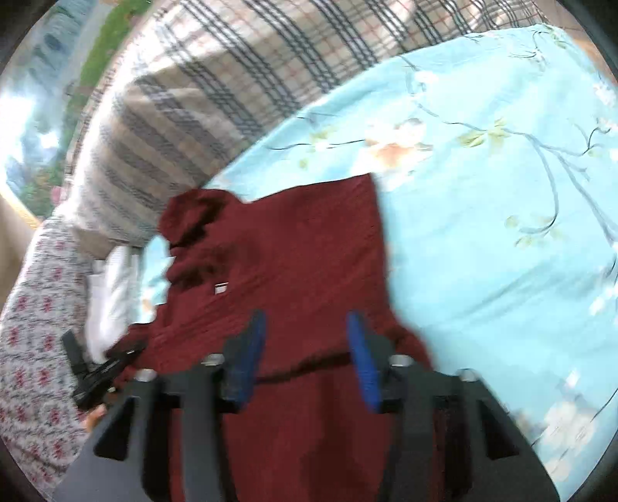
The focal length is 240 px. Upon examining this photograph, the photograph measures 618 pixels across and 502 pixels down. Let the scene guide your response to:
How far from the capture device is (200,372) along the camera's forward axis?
6.9 centimetres

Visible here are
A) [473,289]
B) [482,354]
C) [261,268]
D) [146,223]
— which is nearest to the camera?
[482,354]

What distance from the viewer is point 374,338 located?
9.2 centimetres

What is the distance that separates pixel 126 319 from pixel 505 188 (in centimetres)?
73.5

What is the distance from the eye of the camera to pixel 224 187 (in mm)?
402

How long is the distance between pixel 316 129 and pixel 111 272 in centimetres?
65.1

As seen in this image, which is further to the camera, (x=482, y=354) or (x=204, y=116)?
(x=204, y=116)

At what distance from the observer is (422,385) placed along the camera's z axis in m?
0.062

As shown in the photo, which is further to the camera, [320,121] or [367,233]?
[320,121]

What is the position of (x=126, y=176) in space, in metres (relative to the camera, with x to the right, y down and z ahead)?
(-0.394, -0.169, 0.388)

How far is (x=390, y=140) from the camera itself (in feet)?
0.769

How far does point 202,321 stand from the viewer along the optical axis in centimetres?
28.4

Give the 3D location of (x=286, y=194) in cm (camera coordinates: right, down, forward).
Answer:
(-2.6, -7.6, 29.5)

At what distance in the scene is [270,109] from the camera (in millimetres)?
339

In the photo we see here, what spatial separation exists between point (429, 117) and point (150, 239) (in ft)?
2.141

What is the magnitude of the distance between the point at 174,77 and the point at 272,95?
0.176 metres

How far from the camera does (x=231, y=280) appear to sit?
0.298m

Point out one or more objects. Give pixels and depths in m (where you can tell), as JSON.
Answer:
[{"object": "light blue floral bedsheet", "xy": [483, 216], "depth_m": 0.142}, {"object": "floral cushion", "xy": [34, 347]}]
